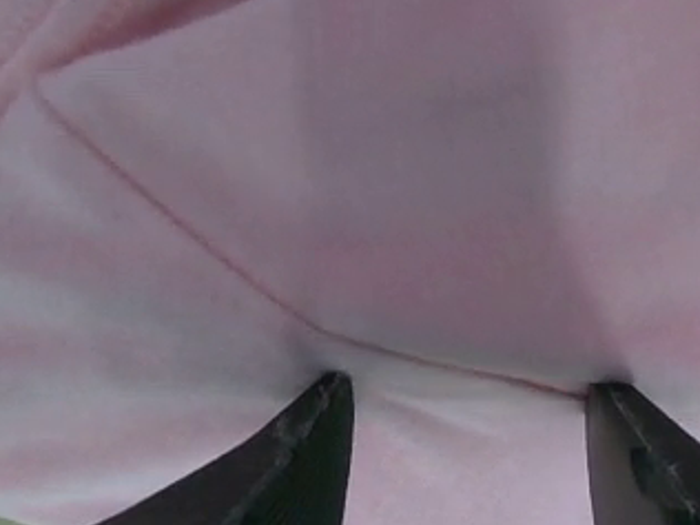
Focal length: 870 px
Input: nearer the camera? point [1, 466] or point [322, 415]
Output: point [322, 415]
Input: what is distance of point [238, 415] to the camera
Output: 15.6cm
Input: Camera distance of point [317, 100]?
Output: 12.3cm
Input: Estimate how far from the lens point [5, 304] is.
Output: 14.2cm
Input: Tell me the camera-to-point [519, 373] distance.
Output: 14.8cm
